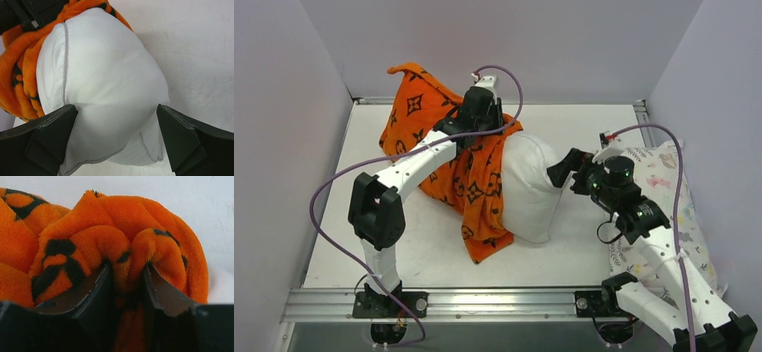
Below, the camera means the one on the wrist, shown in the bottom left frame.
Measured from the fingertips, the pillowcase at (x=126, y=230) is 23 millimetres away.
